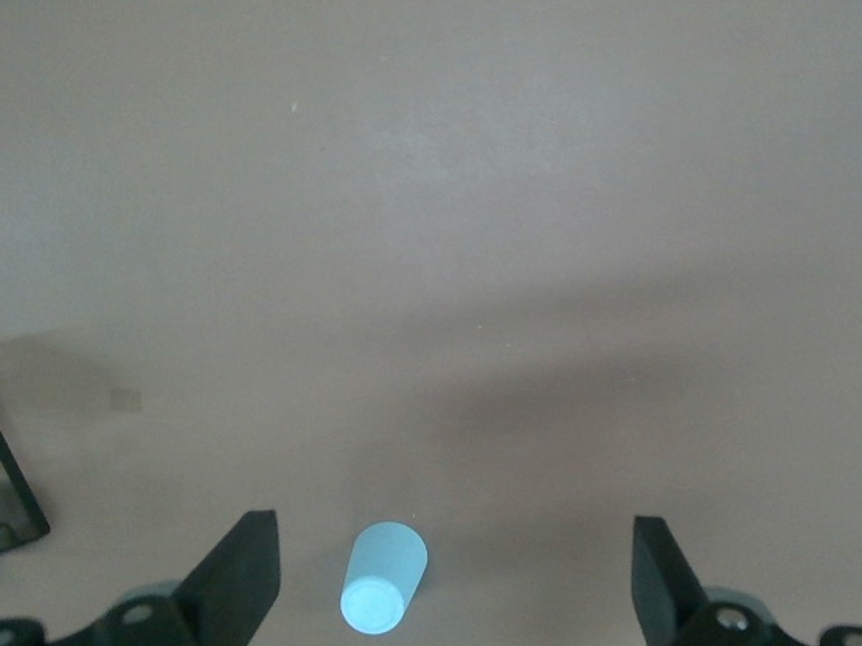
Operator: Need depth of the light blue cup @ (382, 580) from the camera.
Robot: It's 52.2 centimetres away.
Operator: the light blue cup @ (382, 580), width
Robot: I'd say 6.5 centimetres.
